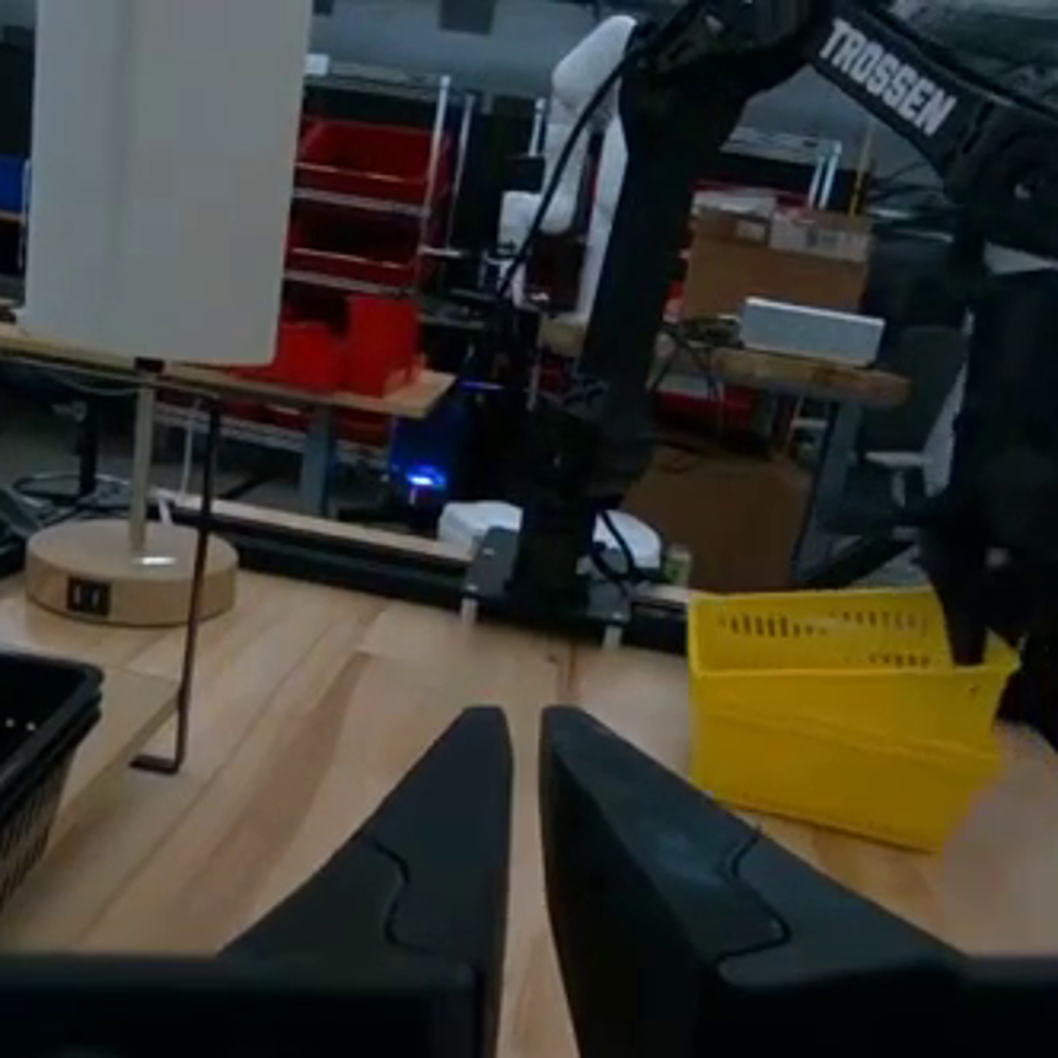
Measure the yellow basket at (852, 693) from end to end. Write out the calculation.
Actual size ≈ 15.1 cm
Edges: (689, 718), (995, 718)
Apparent size = 995 − 689 = 306 px
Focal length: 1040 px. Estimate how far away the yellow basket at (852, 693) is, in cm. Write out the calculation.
Depth = focal length × actual size / apparent size = 1040 × 15.1 / 306 = 51.3 cm
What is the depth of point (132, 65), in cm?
57.0
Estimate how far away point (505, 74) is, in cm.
420.4
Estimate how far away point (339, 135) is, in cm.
384.5
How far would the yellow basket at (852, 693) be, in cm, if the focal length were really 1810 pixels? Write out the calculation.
Depth = focal length × actual size / apparent size = 1810 × 15.1 / 306 = 89.3 cm
